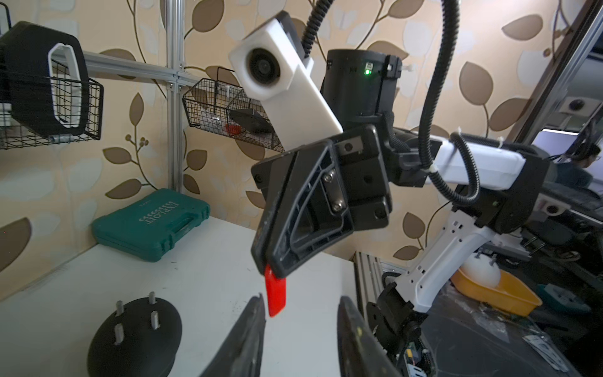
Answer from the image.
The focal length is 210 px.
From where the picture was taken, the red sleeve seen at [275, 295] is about 10.7 cm away.
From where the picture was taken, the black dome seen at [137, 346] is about 29.8 cm away.
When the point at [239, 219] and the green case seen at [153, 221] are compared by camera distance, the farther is the point at [239, 219].
